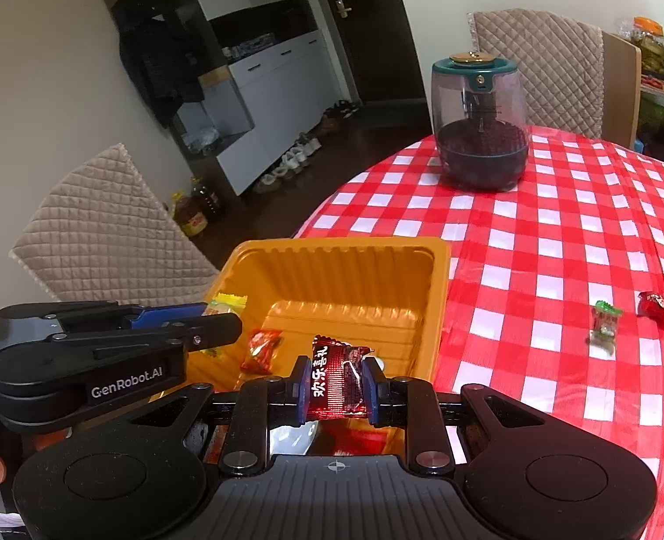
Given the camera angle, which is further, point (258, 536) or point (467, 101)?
point (467, 101)

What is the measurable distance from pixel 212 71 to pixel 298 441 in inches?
90.20

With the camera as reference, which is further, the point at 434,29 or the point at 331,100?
the point at 331,100

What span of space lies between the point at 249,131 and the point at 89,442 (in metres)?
2.301

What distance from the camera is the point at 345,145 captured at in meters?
2.391

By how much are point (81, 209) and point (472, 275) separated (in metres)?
0.894

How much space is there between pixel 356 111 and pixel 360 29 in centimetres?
83.6

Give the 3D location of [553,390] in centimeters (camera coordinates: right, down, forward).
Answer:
(17.4, 9.2, 20.1)

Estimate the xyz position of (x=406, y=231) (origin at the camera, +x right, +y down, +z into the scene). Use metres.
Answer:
(0.087, -0.045, 0.376)

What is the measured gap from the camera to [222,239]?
6.469 ft

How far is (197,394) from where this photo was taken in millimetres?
83

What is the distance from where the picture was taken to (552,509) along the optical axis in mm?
35

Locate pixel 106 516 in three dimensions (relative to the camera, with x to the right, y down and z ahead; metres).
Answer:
(-0.036, 0.038, 0.031)

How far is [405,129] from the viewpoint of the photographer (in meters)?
2.305

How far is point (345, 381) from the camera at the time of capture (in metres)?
0.126

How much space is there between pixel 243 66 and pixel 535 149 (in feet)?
6.859

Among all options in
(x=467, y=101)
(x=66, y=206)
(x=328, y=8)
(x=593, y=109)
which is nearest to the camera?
(x=467, y=101)

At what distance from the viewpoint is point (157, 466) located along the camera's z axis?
0.047m

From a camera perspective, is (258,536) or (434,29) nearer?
(258,536)

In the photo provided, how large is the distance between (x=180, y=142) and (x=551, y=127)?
2148mm

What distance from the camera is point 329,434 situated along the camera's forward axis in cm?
23.1

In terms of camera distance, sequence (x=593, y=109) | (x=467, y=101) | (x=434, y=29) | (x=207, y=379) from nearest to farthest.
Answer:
(x=207, y=379)
(x=467, y=101)
(x=593, y=109)
(x=434, y=29)

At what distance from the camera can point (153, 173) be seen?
6.033ft
